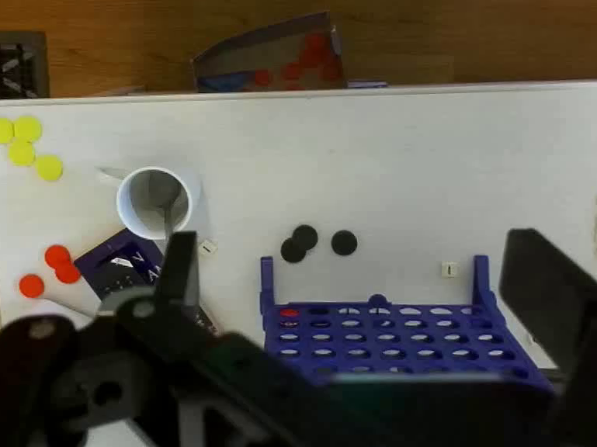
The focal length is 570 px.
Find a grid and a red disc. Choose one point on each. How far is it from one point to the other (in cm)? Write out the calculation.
Grid: at (369, 346), depth ≈ 57.4 cm
Red disc: at (289, 313), depth ≈ 65.0 cm
Gap in the image plane ≈ 7.7 cm
Depth gap = 65.0 - 57.4 = 7.6 cm
Straight-line distance = √(gap in the image plane² + depth gap²) = √(7.7² + 7.6²) = 10.8 cm
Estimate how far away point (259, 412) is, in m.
0.081
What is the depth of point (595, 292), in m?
0.125
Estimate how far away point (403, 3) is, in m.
1.209
